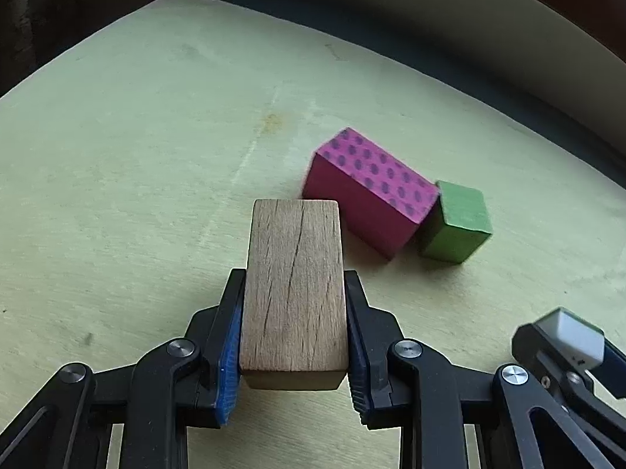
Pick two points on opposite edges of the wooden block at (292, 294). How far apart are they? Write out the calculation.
Actual span ≈ 2.8 cm
Opposite edges: (244, 294), (343, 294)
Apparent span = 343 − 244 = 99 px
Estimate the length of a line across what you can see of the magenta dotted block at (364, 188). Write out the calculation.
Actual span ≈ 5.7 cm
Opposite edges: (315, 153), (418, 226)
Apparent span = √((418 − 315)² + (226 − 153)²) = 126 px
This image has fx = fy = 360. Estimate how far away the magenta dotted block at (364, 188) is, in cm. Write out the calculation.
Distance from the camera = focal length × actual span / apparent span = 360 × 5.7 / 126 = 16.3 cm
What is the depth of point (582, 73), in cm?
32.5
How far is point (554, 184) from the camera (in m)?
0.246
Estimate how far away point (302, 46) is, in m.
0.293
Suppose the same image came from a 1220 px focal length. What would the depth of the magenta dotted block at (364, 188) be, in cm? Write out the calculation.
Distance from the camera = focal length × actual span / apparent span = 1220 × 5.7 / 126 = 55.2 cm
